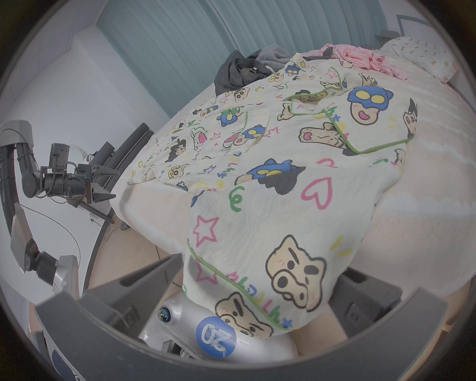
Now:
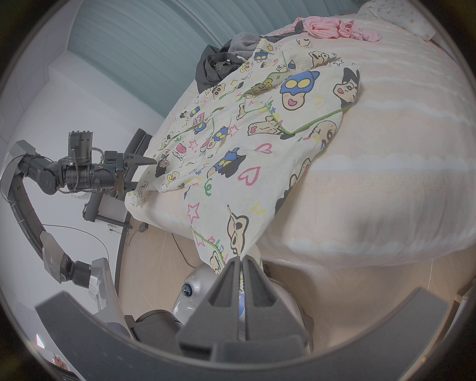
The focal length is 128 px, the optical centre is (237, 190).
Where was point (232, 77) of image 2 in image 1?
[258, 84]
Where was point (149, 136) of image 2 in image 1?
[151, 132]
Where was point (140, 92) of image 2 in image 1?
[153, 87]
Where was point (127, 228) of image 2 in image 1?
[108, 222]
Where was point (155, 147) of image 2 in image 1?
[155, 143]
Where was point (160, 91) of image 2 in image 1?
[172, 91]
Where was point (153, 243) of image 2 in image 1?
[132, 245]
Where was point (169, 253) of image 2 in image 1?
[148, 260]
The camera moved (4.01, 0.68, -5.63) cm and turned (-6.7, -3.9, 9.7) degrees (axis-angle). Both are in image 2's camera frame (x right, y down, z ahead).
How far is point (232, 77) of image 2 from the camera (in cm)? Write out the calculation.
Same point in image 1: (258, 84)
Lens distortion: too large to triangulate
Depth ≈ 31.4 cm
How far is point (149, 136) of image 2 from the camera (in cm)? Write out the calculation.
Same point in image 1: (151, 132)
Lens distortion: too large to triangulate
Depth ≈ 187.8 cm
